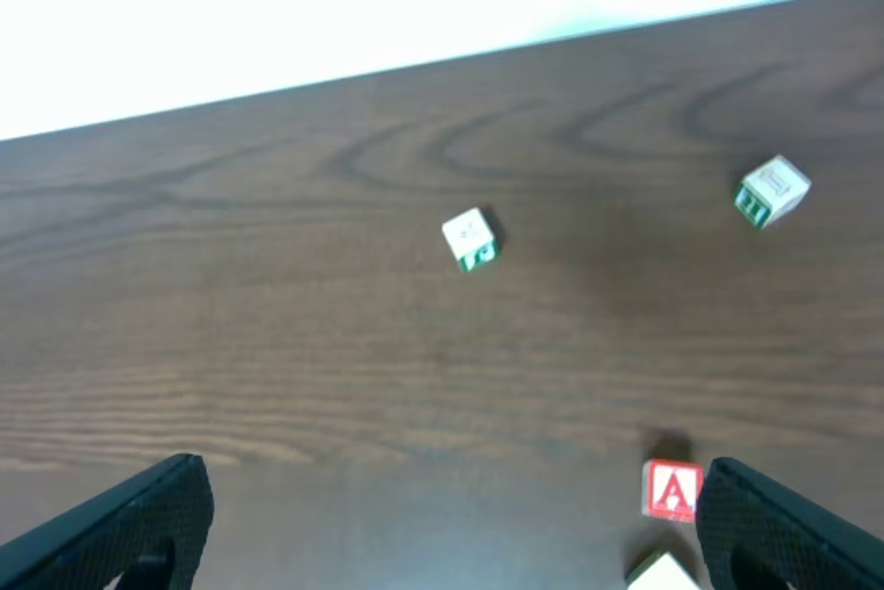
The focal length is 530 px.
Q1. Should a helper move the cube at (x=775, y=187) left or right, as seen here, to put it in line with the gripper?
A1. left

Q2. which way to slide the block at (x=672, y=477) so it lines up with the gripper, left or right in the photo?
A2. left

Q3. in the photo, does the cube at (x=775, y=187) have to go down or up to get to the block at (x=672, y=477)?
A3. down

